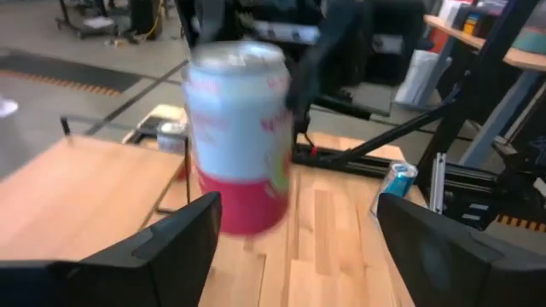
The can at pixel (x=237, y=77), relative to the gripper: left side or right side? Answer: left
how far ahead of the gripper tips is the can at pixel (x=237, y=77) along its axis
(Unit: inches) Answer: 1.9
